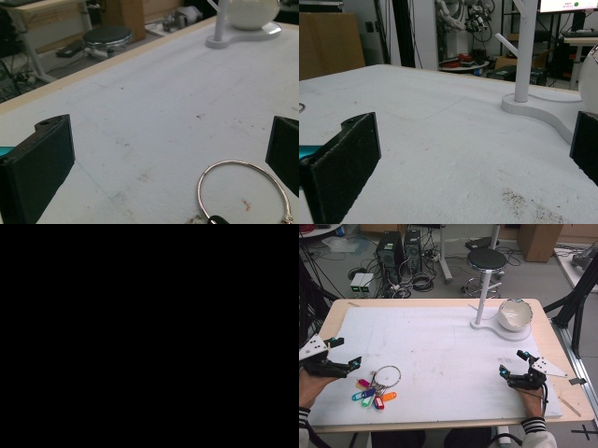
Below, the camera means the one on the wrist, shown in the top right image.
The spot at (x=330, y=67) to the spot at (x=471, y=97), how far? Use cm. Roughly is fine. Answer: approximately 180 centimetres
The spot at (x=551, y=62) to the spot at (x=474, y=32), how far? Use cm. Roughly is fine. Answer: approximately 128 centimetres
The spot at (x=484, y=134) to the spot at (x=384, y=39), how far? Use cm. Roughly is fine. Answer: approximately 156 centimetres
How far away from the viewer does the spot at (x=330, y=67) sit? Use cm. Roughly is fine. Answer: approximately 177 centimetres
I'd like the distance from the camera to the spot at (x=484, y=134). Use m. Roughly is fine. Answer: approximately 0.25 metres
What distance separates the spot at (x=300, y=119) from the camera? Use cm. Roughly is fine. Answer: approximately 33 centimetres
